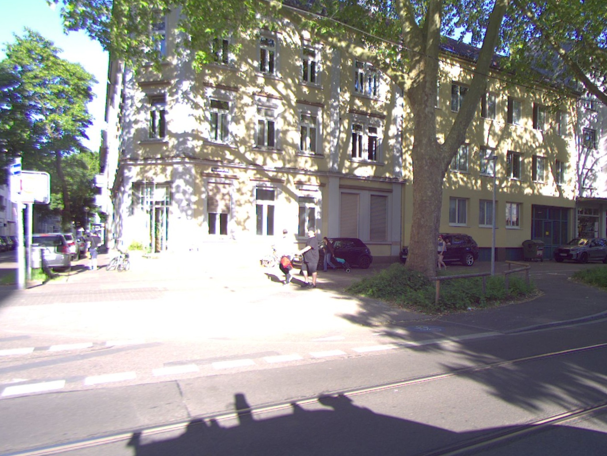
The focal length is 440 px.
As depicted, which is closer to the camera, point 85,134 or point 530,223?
point 530,223

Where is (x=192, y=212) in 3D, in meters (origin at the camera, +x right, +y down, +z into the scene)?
(-4.94, -0.66, 20.48)

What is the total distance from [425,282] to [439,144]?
4.10 m

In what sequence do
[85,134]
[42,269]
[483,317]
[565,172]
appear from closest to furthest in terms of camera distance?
[483,317], [42,269], [565,172], [85,134]

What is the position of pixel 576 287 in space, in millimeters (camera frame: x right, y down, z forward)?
(8342, 1754, 12497)

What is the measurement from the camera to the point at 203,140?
68.0ft

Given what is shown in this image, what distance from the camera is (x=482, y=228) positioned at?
1098 inches

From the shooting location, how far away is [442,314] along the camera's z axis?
9.12 meters

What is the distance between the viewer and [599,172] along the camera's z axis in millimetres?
33612

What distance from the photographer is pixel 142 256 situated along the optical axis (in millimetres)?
19553

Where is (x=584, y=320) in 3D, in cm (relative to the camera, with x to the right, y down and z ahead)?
(550, 174, 796)

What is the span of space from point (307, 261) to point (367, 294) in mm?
2828

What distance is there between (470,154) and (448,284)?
19158mm

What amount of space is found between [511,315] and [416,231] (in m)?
4.40

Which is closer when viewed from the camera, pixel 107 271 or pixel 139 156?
pixel 107 271

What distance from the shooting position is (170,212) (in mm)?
20393

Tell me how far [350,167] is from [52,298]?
16321 millimetres

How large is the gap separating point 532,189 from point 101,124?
40684mm

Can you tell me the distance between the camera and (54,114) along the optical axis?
102ft

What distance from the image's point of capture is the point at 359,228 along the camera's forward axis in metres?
24.2

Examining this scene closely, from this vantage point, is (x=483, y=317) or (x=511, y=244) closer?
(x=483, y=317)

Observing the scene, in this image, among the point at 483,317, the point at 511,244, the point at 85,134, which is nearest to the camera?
the point at 483,317

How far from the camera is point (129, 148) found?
2128cm
